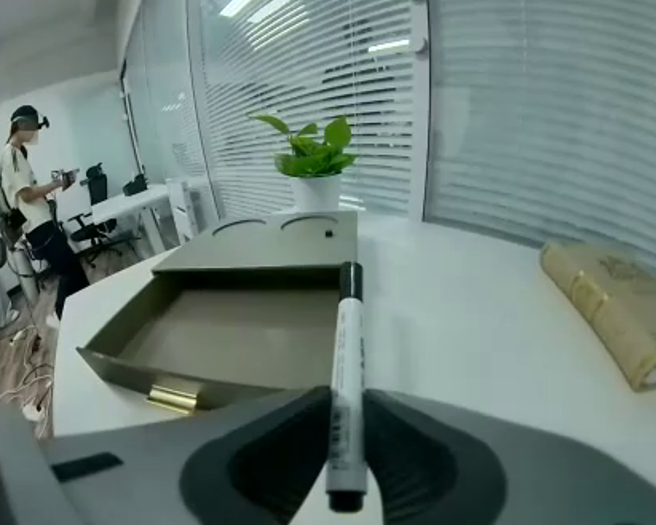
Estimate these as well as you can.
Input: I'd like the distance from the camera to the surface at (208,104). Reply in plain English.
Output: Looks like 0.928 meters.
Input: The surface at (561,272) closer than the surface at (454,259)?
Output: Yes
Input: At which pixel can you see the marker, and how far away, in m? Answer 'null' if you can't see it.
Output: (345,377), 0.111 meters
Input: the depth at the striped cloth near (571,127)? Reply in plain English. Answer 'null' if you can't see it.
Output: null
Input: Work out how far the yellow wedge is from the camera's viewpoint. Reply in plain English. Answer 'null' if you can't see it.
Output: null
